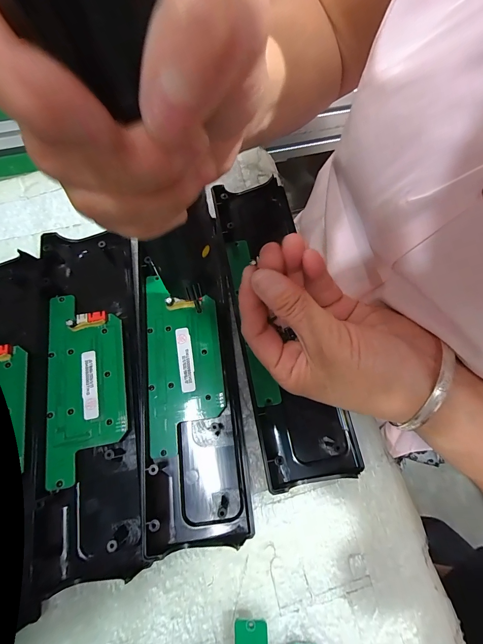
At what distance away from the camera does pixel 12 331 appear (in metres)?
0.241

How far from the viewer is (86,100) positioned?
70 mm

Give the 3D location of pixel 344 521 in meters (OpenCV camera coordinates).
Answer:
(0.069, 0.135, 0.205)

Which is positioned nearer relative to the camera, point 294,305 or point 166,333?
point 294,305

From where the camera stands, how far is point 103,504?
20.2cm

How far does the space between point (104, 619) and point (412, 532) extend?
8.01 inches

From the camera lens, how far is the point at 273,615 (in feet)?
0.616

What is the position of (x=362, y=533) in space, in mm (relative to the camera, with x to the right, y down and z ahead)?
(80, 140, 202)

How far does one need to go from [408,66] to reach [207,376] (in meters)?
0.199

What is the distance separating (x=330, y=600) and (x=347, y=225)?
0.785 feet

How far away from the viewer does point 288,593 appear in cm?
19.3

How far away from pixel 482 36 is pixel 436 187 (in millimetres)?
43

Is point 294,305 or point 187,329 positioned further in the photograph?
point 187,329

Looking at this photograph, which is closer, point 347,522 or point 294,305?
point 294,305

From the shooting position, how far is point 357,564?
7.75 inches

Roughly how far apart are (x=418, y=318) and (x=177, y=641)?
238mm

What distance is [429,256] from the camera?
133mm

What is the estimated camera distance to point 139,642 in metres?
0.182

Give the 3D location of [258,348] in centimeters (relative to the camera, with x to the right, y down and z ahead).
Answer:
(1.0, 1.6, 17.9)

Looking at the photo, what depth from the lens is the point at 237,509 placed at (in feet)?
0.662
